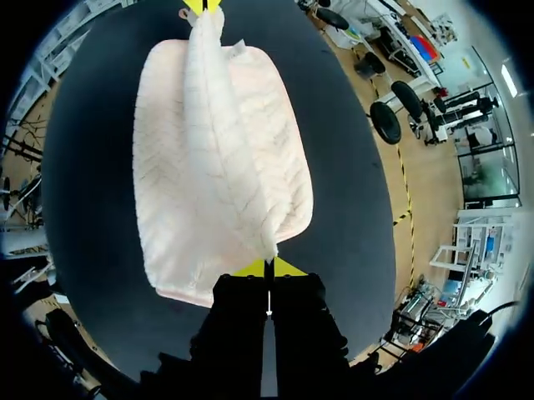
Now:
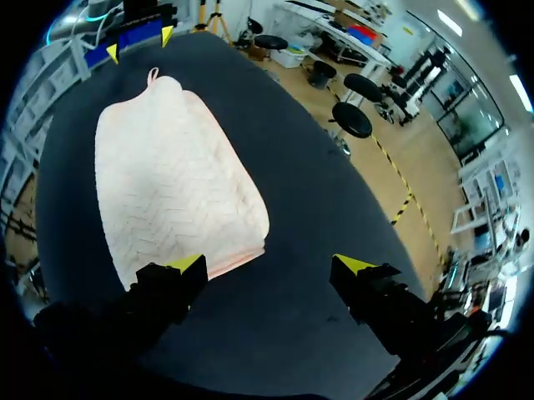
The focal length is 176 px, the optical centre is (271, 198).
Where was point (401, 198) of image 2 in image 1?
[400, 211]
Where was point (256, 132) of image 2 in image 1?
[321, 122]
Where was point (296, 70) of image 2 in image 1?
[346, 52]
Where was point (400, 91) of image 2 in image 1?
[437, 113]
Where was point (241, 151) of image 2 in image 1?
[304, 137]
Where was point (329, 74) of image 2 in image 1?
[377, 69]
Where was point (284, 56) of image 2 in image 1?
[339, 35]
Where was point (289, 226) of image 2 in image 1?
[326, 222]
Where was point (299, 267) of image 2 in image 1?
[322, 258]
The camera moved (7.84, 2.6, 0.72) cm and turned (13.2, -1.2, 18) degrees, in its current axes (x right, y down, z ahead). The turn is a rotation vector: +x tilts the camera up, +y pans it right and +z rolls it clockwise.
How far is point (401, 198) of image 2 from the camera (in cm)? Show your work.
Match in image 1: (400, 211)
Lens distortion: too large to triangulate
Depth ≈ 125.9 cm
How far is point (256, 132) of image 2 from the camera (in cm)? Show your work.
Match in image 1: (321, 122)
Lens distortion: too large to triangulate
Depth ≈ 27.6 cm
